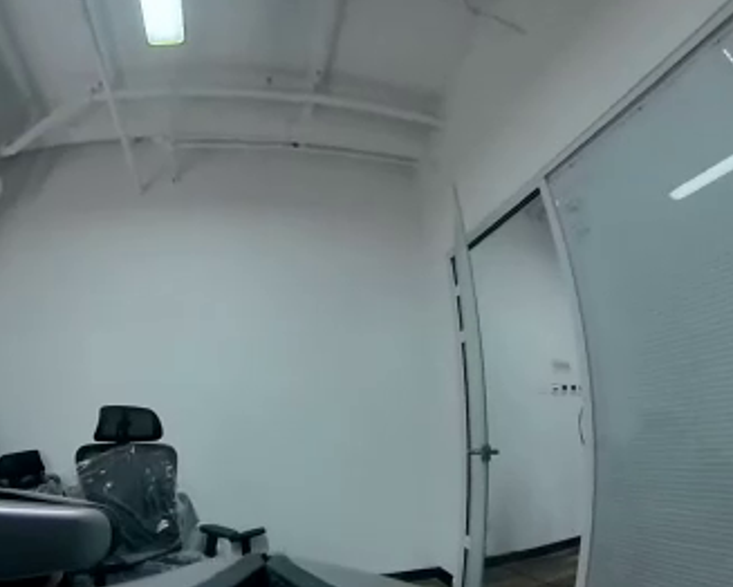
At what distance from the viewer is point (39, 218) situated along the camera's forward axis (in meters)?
1.88

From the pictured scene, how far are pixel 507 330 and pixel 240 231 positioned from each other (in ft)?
5.94

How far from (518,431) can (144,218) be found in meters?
2.75

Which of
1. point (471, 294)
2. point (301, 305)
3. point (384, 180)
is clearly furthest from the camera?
point (384, 180)

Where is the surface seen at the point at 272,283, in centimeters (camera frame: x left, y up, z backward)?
(61.4, 8.3, -223.2)

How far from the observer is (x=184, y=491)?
1.52m

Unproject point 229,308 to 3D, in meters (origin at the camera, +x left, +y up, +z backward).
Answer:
(0.862, -0.065, -2.069)

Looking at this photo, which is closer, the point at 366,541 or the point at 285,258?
the point at 366,541

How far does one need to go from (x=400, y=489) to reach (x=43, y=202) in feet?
11.11

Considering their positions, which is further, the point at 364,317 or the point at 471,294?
the point at 364,317

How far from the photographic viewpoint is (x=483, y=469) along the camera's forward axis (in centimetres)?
127.5

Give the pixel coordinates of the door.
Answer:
[471, 424]

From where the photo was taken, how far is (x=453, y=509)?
198.3 cm

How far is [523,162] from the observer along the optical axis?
1.90 meters

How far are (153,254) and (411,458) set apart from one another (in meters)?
2.22

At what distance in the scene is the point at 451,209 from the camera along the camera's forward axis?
253.2 centimetres

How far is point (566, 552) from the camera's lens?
2234mm

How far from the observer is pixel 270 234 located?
2.38 metres
